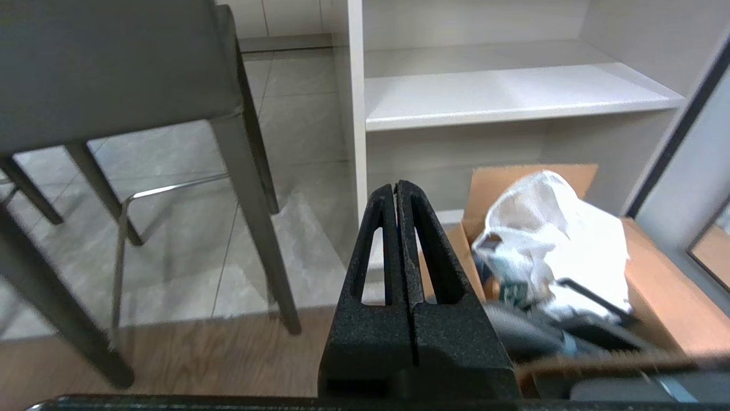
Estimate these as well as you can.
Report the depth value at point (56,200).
1168 mm
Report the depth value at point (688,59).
599 mm
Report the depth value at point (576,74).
688 mm
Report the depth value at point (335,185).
1183 mm
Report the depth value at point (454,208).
925 mm
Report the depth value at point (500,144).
1046 mm
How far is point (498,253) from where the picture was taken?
633 mm
